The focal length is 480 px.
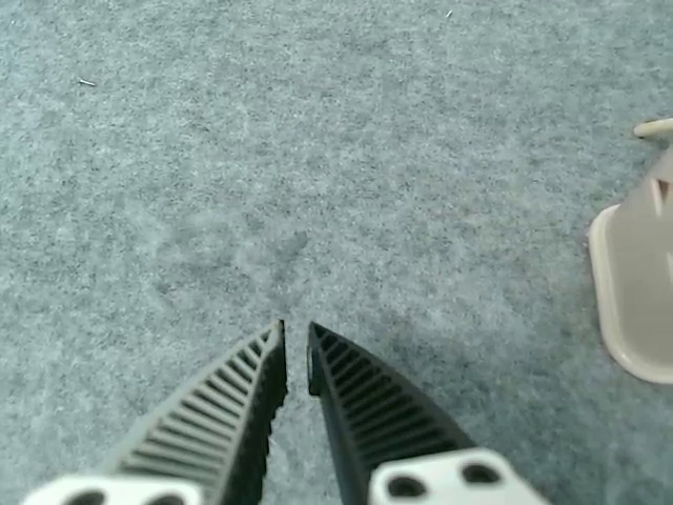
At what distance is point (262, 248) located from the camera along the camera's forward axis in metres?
0.176

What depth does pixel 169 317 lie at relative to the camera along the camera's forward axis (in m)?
0.167

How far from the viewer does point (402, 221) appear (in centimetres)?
17.9

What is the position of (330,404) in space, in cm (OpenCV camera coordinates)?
(0.1, 3.2, 9.8)

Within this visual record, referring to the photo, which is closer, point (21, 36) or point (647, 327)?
point (647, 327)

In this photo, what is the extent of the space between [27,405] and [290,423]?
0.283 feet

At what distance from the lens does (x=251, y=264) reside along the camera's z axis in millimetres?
174

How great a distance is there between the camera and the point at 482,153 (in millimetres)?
190

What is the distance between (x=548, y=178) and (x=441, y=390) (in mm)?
92

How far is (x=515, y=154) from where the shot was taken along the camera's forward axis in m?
0.190

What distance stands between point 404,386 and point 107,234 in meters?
0.133

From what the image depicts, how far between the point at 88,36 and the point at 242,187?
0.373ft

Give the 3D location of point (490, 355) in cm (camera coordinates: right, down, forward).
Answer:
(5.4, 3.6, 15.7)

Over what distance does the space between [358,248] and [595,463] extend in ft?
0.326

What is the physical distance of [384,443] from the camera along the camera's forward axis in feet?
0.268

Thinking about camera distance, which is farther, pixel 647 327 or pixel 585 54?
pixel 585 54

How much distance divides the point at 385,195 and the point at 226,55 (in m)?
0.102

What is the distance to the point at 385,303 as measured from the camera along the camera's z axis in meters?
0.166

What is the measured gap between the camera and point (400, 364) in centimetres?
15.8

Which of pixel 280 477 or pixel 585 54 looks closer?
pixel 280 477

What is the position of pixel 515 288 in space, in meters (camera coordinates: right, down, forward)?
(0.066, 0.015, 0.166)
